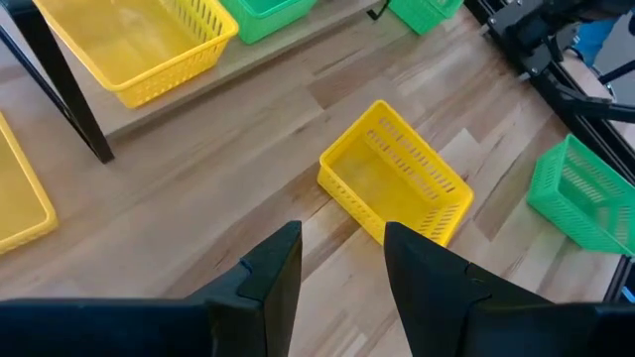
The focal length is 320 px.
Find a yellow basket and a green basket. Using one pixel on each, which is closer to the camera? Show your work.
Yellow basket: pixel (389, 178), depth ≈ 39.8 cm
Green basket: pixel (580, 193), depth ≈ 50.4 cm
Compare the depths: 39.8 < 50.4
Answer: yellow basket
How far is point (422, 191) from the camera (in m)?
0.400
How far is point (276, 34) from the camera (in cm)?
34.9
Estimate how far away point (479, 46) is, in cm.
54.7
